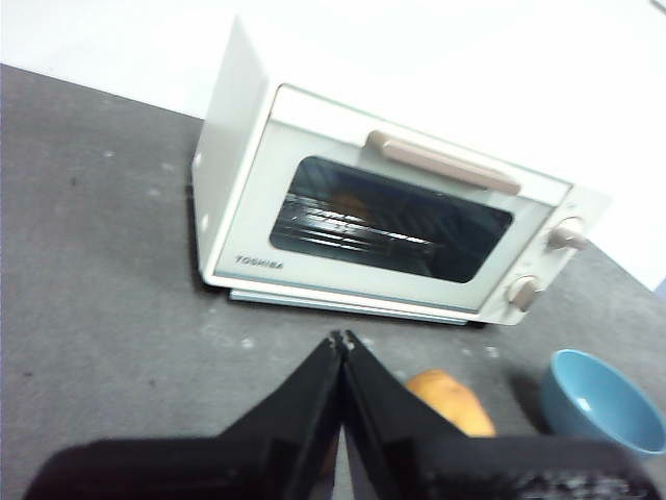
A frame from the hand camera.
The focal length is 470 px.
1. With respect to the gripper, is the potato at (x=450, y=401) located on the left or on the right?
right
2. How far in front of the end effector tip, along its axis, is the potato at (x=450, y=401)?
18.5 centimetres
